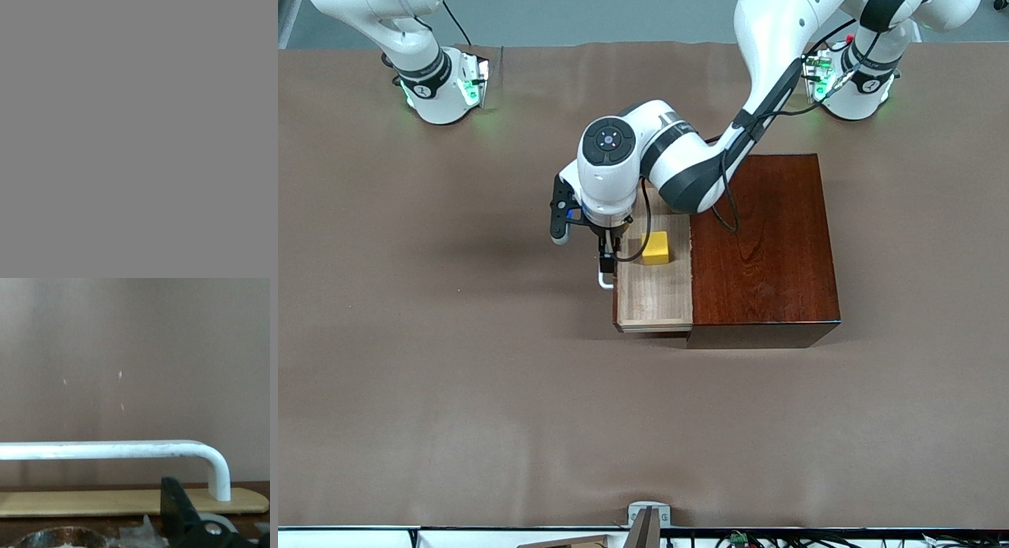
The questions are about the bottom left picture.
My fingers reach the handle at (72, 450) once I move 0.000 meters right, 0.020 meters up and 0.011 meters forward.
